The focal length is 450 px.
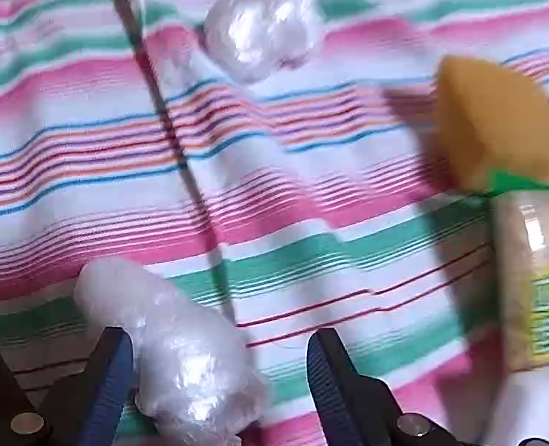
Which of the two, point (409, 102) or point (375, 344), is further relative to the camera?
point (409, 102)

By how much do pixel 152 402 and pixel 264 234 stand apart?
81mm

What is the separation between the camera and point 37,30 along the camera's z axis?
8.47 inches

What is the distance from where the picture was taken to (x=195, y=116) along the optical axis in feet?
0.644

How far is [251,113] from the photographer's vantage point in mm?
192

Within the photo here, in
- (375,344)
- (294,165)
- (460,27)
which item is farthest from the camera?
(460,27)

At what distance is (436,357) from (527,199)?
3.03 inches

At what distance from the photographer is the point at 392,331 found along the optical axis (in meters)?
0.172

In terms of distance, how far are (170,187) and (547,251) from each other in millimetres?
165

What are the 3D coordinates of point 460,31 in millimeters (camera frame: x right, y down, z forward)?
(126, -124, 258)

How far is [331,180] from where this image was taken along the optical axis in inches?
7.76

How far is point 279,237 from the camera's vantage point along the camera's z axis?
0.585 ft

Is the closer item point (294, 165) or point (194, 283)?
point (194, 283)

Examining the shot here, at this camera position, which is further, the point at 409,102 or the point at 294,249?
the point at 409,102

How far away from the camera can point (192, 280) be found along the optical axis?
0.562 feet

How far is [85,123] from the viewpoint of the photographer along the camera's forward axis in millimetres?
191

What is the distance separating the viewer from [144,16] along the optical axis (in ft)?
0.703

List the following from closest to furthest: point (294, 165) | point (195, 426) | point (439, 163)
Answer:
point (195, 426), point (294, 165), point (439, 163)

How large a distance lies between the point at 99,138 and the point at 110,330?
0.110 m

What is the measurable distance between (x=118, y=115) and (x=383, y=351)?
155 millimetres

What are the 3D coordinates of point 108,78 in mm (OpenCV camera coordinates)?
(-80, -72, 201)

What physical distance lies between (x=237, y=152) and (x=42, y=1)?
0.171 metres

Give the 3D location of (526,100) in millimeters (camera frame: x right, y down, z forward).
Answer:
(128, -60, 193)
